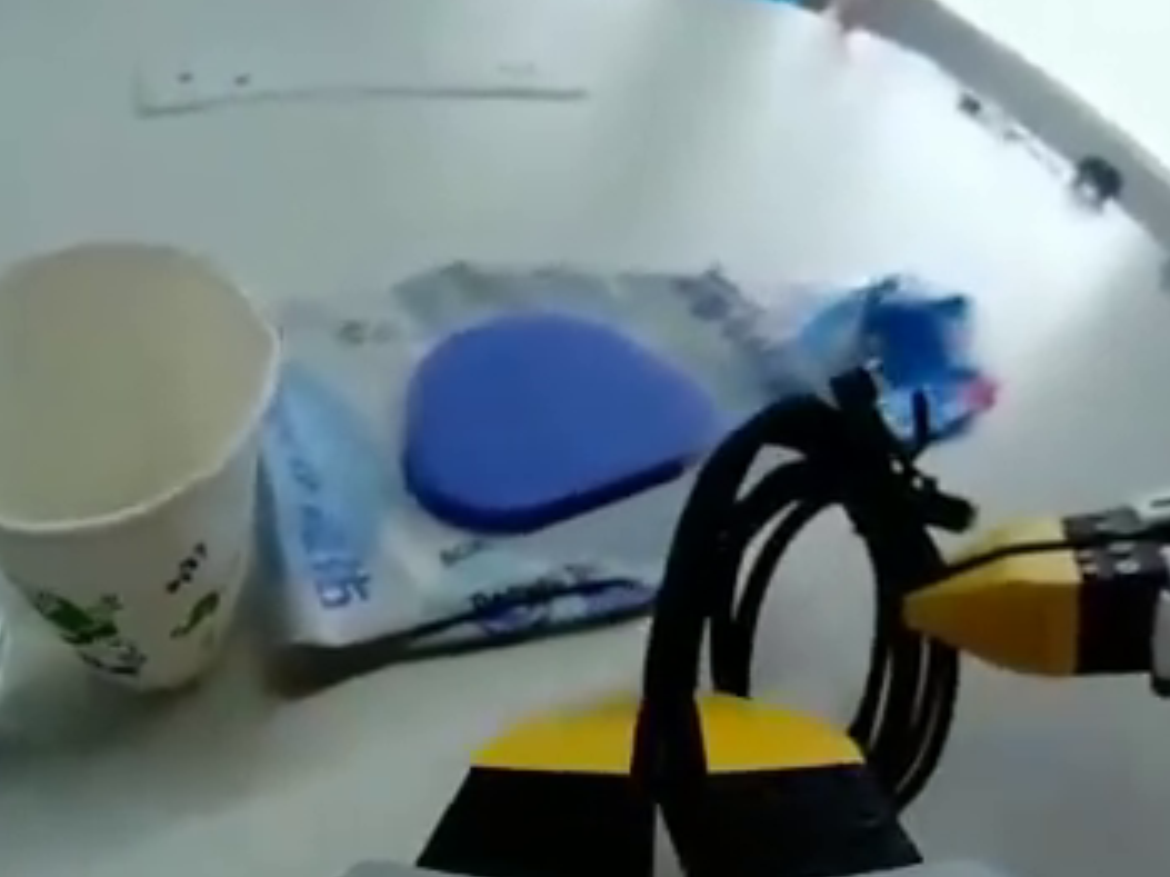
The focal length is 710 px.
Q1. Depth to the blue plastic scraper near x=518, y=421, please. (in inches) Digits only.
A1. 8.5

